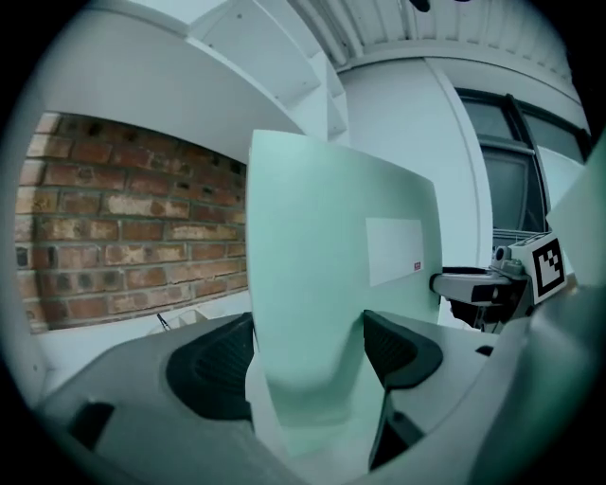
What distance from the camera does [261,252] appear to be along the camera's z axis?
0.074 meters

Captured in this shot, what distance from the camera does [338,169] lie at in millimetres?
86

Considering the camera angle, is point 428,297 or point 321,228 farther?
point 428,297

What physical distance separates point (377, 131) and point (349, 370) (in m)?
1.011

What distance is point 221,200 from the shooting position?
423mm

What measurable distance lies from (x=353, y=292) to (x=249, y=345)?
0.239 feet

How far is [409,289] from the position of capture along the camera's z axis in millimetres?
117

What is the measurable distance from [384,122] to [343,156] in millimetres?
976

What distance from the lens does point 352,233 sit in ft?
0.281

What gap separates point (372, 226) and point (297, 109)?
58.3cm

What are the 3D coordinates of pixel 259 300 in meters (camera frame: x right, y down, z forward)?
(-0.025, 0.031, 0.071)

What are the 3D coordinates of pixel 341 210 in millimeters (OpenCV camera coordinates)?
(21, -19, 84)

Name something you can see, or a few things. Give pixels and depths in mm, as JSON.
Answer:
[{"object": "box", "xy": [322, 236], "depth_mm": 80}]

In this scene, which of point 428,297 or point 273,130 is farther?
point 273,130

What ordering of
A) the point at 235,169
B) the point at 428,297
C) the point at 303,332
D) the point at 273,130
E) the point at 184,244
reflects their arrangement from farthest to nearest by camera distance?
1. the point at 235,169
2. the point at 184,244
3. the point at 273,130
4. the point at 428,297
5. the point at 303,332

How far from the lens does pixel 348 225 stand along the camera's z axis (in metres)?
0.085

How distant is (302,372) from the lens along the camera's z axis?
73 mm

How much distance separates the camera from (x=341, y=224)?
0.084 meters
